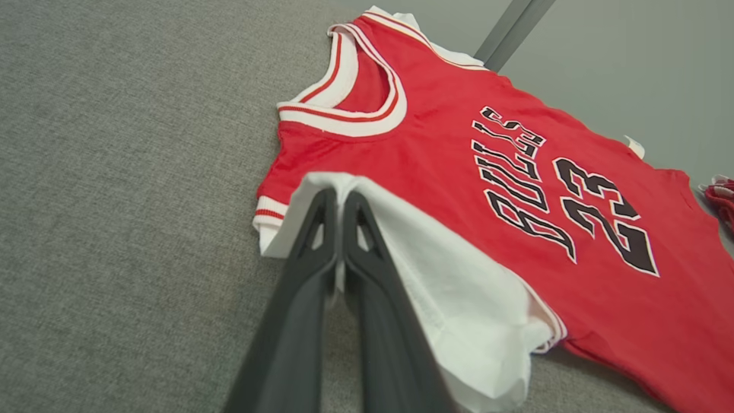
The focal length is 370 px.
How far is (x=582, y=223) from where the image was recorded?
0.281m

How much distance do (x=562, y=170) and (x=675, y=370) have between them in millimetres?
154

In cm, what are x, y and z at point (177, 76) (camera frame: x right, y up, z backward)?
(-10.9, 7.5, -20.1)

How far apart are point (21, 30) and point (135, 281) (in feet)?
0.535

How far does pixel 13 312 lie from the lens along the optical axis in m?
0.114

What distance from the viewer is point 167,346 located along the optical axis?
13.1cm

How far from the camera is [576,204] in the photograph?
0.990ft

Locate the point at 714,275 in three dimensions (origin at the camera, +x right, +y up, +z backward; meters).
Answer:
(0.290, -0.058, -0.331)

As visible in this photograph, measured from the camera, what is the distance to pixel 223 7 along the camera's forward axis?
271 mm

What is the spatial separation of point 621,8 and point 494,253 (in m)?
0.731

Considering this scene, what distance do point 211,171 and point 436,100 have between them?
0.662 feet

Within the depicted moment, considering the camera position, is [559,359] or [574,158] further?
[574,158]

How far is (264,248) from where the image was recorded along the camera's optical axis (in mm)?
164

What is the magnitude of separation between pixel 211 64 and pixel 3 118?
0.112 meters

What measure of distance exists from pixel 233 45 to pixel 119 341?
19.8cm

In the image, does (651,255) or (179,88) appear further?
(651,255)

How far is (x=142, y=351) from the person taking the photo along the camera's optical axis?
0.127 m

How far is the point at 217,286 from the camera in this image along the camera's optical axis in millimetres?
149

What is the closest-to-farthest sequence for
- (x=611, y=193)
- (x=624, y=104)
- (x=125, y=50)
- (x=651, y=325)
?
(x=125, y=50) < (x=651, y=325) < (x=611, y=193) < (x=624, y=104)

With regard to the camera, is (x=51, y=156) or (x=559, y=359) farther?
(x=559, y=359)

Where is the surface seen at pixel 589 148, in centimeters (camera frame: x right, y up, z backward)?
(22.5, 5.9, -39.5)

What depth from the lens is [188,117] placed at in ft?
0.613

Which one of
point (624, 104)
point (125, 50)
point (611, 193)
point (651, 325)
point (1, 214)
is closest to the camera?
point (1, 214)
